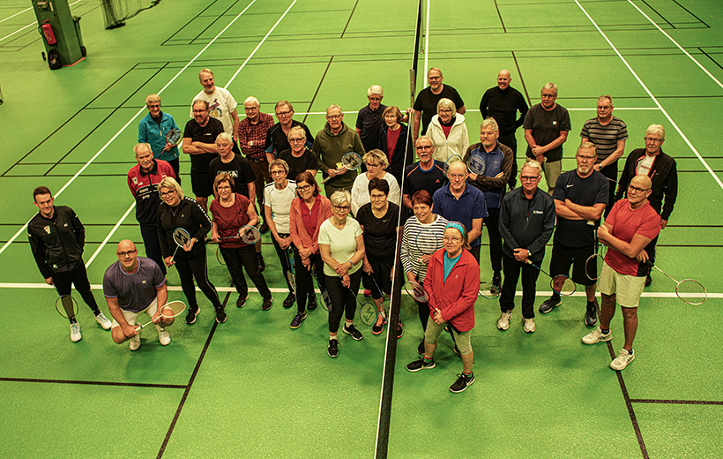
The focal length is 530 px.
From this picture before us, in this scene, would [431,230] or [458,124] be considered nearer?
[431,230]

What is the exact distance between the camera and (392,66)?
14.8m

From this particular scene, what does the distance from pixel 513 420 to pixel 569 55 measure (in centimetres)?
1227

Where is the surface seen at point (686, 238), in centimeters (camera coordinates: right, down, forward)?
(479, 14, 783)

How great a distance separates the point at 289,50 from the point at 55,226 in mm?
11649

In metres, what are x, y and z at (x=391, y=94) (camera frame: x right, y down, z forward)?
(0.73, -3.32, 13.05)

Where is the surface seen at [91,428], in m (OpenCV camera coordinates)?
(-2.86, 2.10, 5.62)

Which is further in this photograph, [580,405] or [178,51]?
[178,51]

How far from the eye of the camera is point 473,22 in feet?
58.9

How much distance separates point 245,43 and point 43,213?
12440 millimetres

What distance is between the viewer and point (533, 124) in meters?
7.87

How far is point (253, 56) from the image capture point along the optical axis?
16125 millimetres

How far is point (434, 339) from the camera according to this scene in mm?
5691

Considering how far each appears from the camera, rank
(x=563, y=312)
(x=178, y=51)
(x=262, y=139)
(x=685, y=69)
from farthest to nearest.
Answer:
(x=178, y=51)
(x=685, y=69)
(x=262, y=139)
(x=563, y=312)

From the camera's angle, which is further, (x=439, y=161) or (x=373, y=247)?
(x=439, y=161)

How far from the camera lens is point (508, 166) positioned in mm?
6555

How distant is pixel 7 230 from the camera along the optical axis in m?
9.22

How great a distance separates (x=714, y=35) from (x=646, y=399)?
14.1 meters

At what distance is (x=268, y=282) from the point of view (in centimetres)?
763

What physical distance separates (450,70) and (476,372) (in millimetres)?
10305

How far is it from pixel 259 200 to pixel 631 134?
7504mm

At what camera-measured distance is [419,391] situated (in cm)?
579

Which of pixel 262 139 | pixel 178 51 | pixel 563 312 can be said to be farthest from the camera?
pixel 178 51
